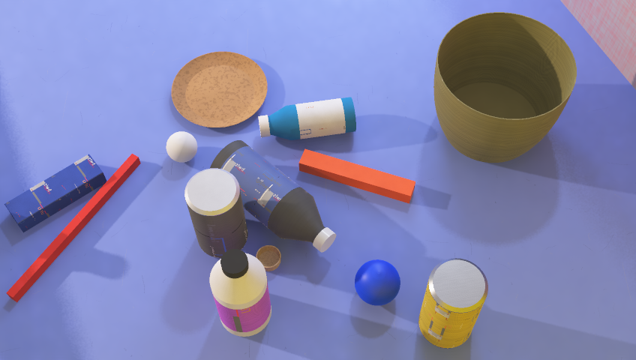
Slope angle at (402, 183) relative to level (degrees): 0
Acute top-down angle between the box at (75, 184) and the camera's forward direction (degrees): 53
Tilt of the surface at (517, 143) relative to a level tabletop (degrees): 83
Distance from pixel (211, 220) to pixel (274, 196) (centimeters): 9.8
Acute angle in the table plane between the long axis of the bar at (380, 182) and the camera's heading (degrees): 70
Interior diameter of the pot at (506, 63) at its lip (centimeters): 17.7
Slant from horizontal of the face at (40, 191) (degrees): 0
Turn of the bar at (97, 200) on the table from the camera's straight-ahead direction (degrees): 33
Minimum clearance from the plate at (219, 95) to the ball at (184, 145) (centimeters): 2.8
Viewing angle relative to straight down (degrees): 31
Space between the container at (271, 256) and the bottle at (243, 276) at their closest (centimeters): 2.6
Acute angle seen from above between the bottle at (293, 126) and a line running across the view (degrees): 9
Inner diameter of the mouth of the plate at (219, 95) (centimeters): 13.9
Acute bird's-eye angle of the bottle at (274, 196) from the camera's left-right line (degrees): 42
